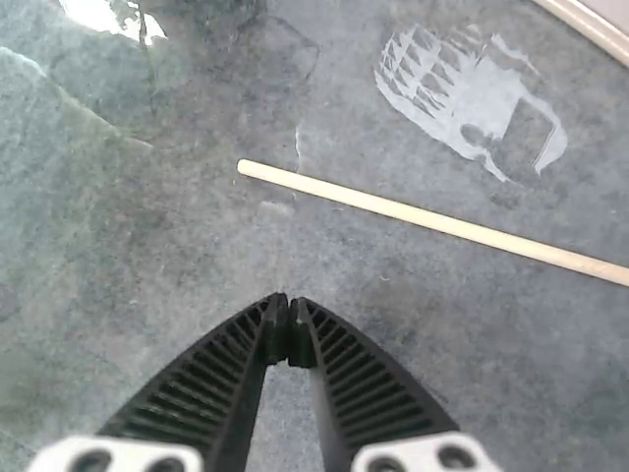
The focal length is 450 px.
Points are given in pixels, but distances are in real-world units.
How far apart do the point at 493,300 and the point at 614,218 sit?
0.165 feet

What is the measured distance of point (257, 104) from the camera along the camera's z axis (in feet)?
0.588

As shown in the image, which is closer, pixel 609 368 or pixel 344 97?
pixel 609 368

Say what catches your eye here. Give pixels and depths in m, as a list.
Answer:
- loose chopstick [423, 221]: 0.162 m

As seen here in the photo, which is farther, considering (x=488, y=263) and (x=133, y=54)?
(x=133, y=54)

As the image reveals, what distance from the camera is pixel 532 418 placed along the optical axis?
0.146 m

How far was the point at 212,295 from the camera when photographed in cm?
16.7

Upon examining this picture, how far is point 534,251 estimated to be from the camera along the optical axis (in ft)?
0.508

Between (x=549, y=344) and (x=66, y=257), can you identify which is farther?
(x=66, y=257)

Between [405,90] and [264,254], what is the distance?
0.083 metres

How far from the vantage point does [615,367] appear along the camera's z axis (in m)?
0.145

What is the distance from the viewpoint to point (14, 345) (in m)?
0.174

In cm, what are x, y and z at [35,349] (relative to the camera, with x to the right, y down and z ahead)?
(-10.5, 4.6, 17.2)

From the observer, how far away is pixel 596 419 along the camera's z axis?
14.3cm

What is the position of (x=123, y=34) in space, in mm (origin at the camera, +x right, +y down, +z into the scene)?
(-80, -84, 194)

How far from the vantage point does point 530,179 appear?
160mm

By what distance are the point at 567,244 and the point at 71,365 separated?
0.607 feet

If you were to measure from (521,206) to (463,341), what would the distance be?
5.2cm
